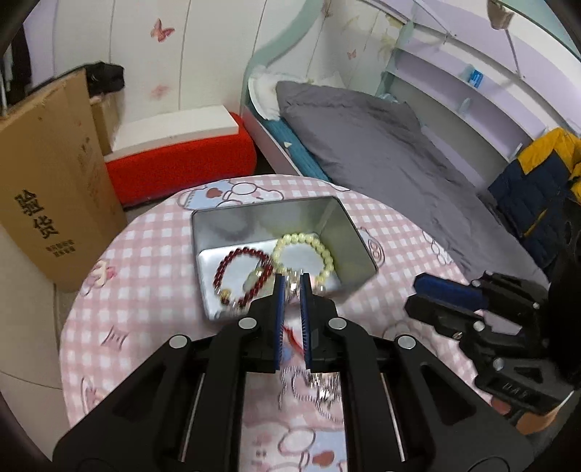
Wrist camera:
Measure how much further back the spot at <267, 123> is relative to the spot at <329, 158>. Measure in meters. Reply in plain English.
The spot at <267, 123> is farther by 0.200 metres.
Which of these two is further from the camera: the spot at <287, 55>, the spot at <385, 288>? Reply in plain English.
The spot at <287, 55> is deeper.
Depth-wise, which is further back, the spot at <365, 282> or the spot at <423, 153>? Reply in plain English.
The spot at <423, 153>, by depth.
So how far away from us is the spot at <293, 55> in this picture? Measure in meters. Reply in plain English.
I'd estimate 1.072 metres.
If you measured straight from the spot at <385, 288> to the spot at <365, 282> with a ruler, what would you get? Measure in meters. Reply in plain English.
Roughly 0.093 metres in a straight line.
